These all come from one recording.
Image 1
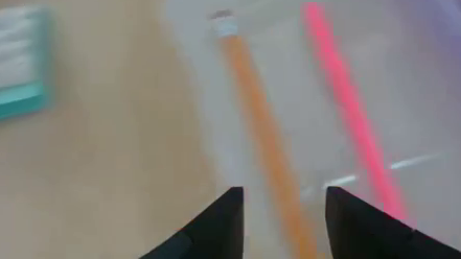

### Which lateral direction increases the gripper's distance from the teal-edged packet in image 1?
right

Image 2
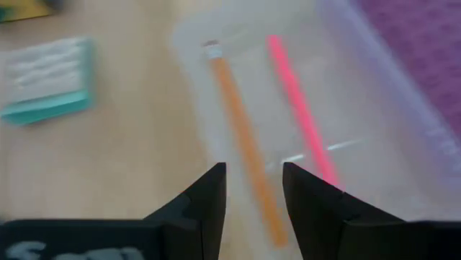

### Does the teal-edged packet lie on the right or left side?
left

